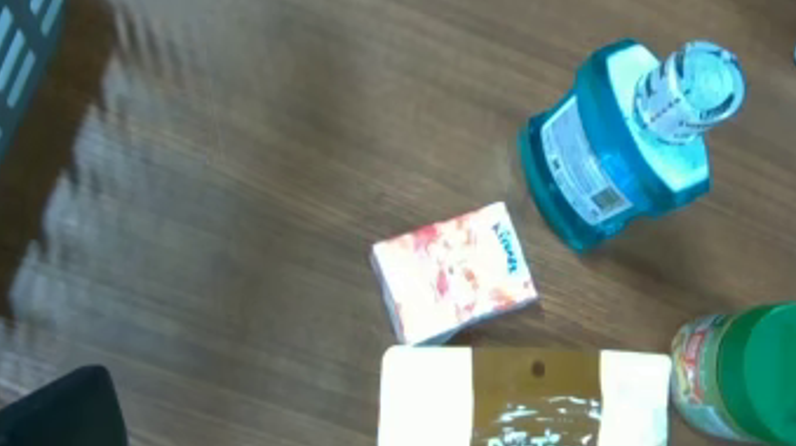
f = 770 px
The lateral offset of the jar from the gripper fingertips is 12.1 centimeters right.
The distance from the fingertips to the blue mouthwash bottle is 23.1 centimeters.
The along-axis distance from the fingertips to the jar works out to 19.7 centimeters.
